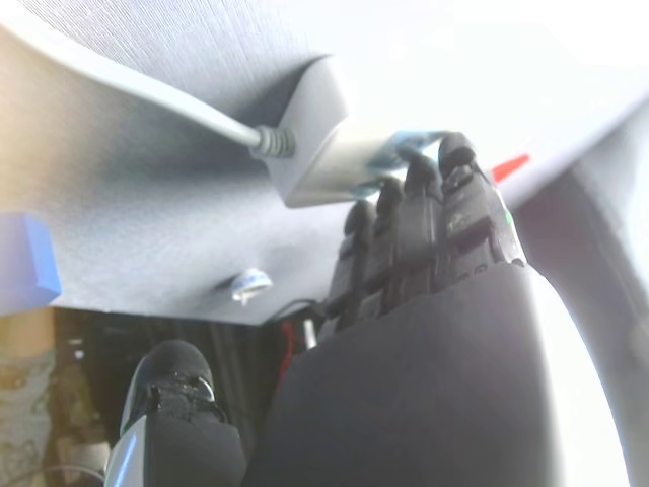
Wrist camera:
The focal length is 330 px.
Find the real distance, not the image one, between the spot at (x=611, y=232) and the spot at (x=160, y=72). Round it. Say it as you would aloud. sixty-five centimetres
Find the real distance, not the image one, between the spot at (x=137, y=32) and the spot at (x=339, y=44). Round it. Say it as you would aloud. seven centimetres
Find the real distance, not the image one, between the spot at (x=113, y=306) and the spot at (x=582, y=43). Round it. Say it as you would aloud. thirty-nine centimetres
Tell me the distance from the viewpoint to the spot at (x=339, y=44). Round it. Say it as you would aloud. thirteen centimetres
depth from camera for the spot at (x=582, y=43)
Round it. Say it as you would aloud. twenty centimetres
Distance of the spot at (x=113, y=306) from the lens? Round it. Say it as you would aloud. twenty-eight centimetres
Give me the depth of the spot at (x=611, y=232). Round it. Say it as you would aloud. fifty-three centimetres
What distance separates the spot at (x=302, y=45) from the camera? Round it. Say it as you would aloud. twelve centimetres
